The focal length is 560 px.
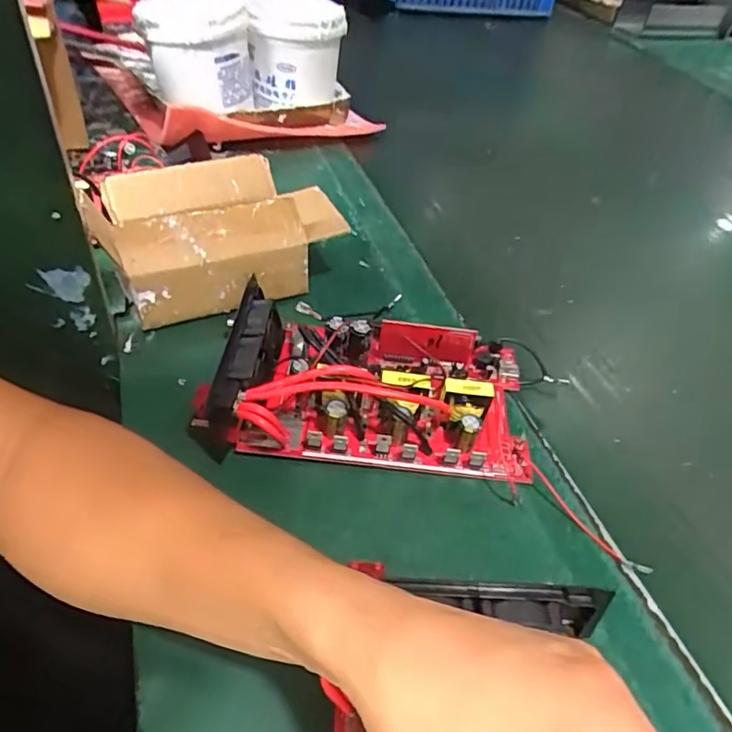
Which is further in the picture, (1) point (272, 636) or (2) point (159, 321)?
(2) point (159, 321)

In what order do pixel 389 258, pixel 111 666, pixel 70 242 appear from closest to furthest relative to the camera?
pixel 70 242
pixel 111 666
pixel 389 258

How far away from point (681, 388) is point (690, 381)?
0.056 metres

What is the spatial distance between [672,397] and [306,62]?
1.375 metres

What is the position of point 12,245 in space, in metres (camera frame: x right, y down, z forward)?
(-0.205, -0.070, 0.330)

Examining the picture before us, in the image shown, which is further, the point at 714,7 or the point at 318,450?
the point at 714,7

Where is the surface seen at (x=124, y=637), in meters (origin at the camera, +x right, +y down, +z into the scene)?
(-0.204, 0.229, 0.464)

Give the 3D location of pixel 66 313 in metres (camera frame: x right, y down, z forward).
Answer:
(-0.198, -0.034, 0.374)

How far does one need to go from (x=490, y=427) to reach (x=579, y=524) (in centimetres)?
8.8

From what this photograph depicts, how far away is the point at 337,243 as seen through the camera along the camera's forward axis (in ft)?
1.870

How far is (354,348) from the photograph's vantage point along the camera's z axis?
42.9cm

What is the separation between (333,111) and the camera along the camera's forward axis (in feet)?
2.422

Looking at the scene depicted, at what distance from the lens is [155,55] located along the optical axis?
640mm

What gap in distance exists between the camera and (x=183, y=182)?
0.489 m

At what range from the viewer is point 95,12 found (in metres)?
0.948

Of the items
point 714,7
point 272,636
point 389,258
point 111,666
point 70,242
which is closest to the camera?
point 272,636

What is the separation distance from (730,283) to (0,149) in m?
1.423

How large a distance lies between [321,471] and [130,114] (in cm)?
59.2

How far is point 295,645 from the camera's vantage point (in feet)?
0.656

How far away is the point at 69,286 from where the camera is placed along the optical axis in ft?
1.179

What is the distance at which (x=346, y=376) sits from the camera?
13.75 inches

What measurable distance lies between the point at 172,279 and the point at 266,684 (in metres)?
0.293

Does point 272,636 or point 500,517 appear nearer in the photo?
point 272,636
